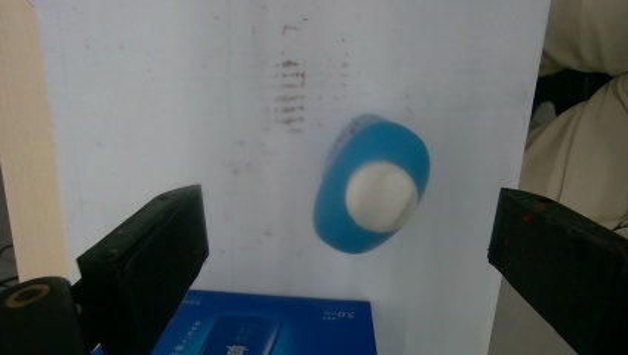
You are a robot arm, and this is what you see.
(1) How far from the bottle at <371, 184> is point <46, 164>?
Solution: 0.383 m
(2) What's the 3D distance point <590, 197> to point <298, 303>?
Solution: 0.416 m
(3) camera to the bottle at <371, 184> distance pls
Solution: 0.145 m
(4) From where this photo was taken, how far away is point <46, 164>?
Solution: 0.352 m
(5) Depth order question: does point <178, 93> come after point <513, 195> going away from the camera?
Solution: yes
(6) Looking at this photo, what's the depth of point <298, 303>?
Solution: 0.352 m
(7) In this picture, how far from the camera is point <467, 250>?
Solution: 0.347 m
